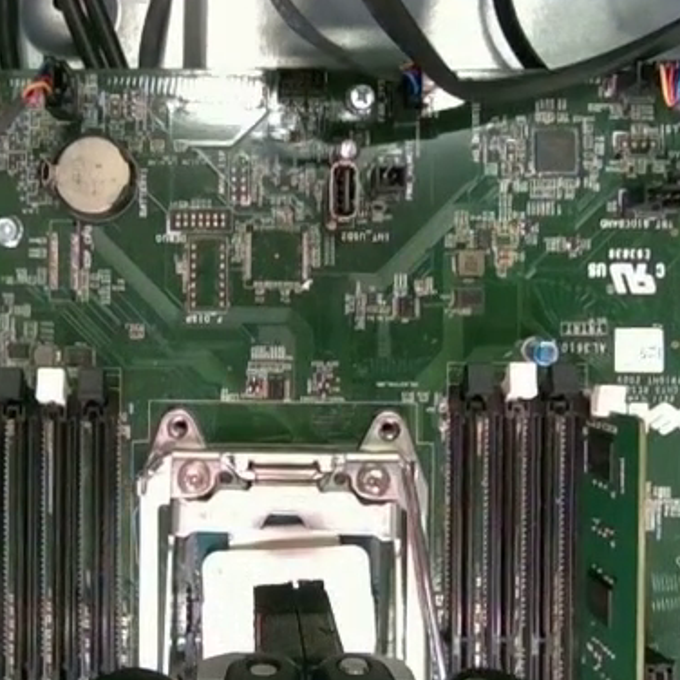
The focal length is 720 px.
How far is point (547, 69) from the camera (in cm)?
18.4
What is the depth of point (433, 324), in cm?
19.1
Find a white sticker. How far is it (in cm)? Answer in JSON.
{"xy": [639, 348], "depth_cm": 18.9}
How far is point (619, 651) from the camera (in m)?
0.164
